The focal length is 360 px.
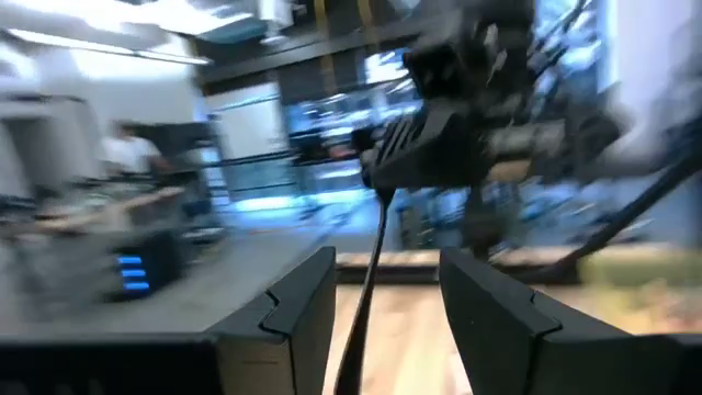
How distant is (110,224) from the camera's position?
3077 millimetres

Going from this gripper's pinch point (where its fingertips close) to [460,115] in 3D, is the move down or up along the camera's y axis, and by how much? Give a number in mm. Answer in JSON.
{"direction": "up", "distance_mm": 77}

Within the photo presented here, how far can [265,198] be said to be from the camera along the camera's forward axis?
16.443 feet

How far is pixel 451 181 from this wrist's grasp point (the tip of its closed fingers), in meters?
0.146

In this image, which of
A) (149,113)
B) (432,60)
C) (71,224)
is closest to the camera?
(432,60)

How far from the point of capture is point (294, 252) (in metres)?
3.308

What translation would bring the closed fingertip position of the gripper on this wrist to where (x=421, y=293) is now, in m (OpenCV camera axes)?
(0.126, 0.169, 0.613)

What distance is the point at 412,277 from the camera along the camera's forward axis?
0.773 m

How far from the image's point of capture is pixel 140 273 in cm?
285.0

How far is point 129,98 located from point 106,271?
2.086 m

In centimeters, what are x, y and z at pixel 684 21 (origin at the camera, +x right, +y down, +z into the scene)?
(322.9, -175.6, 344.9)

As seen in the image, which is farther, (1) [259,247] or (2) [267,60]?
(2) [267,60]

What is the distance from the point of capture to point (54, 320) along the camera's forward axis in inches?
109.21

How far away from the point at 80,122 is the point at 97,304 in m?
1.889

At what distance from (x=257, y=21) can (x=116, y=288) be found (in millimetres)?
3177

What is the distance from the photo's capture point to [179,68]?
458.7 centimetres

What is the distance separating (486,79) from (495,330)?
23.2cm

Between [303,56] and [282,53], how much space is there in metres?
0.296

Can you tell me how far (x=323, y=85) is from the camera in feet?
15.377

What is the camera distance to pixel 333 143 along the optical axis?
4350 mm

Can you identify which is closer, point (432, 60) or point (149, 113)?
point (432, 60)

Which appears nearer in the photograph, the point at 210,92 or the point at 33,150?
the point at 33,150

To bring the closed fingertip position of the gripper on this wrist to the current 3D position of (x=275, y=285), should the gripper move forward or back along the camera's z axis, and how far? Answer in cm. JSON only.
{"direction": "back", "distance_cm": 3.3}

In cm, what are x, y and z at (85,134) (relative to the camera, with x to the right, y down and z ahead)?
(-275.4, -68.0, 358.5)

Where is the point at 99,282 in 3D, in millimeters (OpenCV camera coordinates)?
(-2202, 703, 3028)

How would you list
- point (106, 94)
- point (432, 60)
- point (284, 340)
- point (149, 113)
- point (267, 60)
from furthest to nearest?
point (267, 60) > point (149, 113) > point (106, 94) > point (432, 60) > point (284, 340)

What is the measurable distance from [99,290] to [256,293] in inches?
60.82
